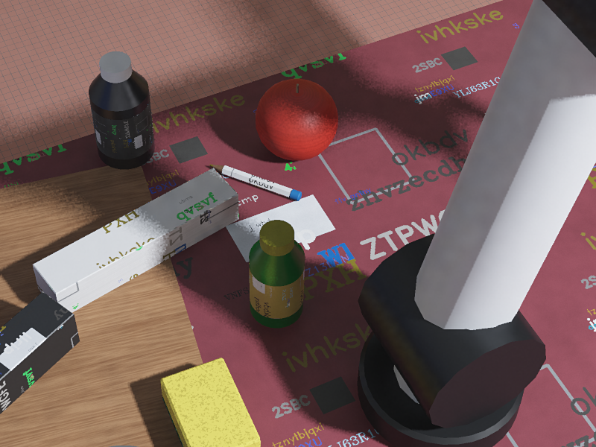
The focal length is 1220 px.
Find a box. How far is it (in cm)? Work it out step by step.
Position in the image: (138, 241)
Edge pixels: (44, 292), (234, 191)
Apparent size = √((234 − 44)² + (292 − 191)²) = 215 px
Physical size ≈ 20.2 cm
Distance = focal length × physical size / apparent size = 1220 × 20.2 / 215 = 114.6 cm
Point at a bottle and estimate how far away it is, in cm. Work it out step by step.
Position in the image: (121, 113)
Edge pixels: (91, 113), (150, 107)
Apparent size = √((150 − 91)² + (113 − 107)²) = 59 px
Physical size ≈ 5.7 cm
Distance = focal length × physical size / apparent size = 1220 × 5.7 / 59 = 117.9 cm
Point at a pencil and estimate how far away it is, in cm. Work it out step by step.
Position in the image: (258, 182)
Edge pixels: (211, 164), (300, 196)
Apparent size = √((300 − 211)² + (196 − 164)²) = 95 px
Physical size ≈ 9.9 cm
Distance = focal length × physical size / apparent size = 1220 × 9.9 / 95 = 127.1 cm
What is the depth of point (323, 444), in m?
1.039
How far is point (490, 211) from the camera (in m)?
0.861
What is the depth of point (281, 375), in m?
1.082
